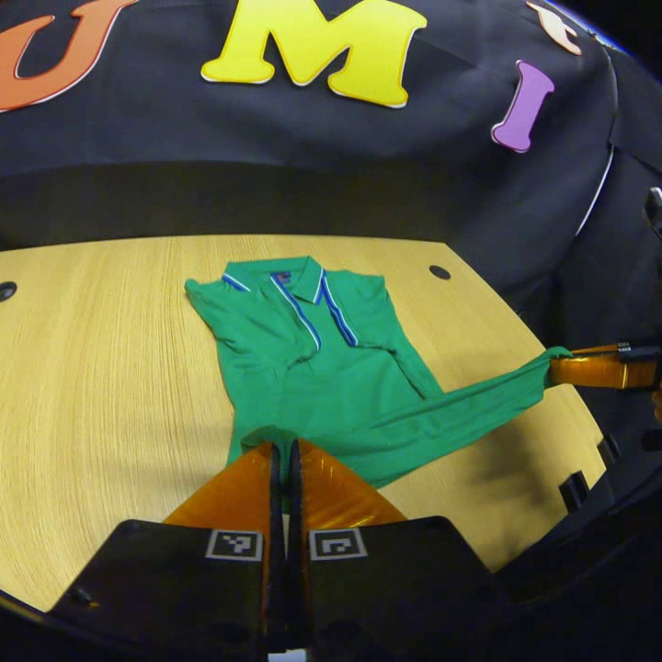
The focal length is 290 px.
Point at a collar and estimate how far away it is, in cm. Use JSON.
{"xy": [297, 272], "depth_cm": 40.8}
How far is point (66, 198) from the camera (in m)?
0.268
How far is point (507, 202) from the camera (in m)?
0.401
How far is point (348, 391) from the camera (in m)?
0.289
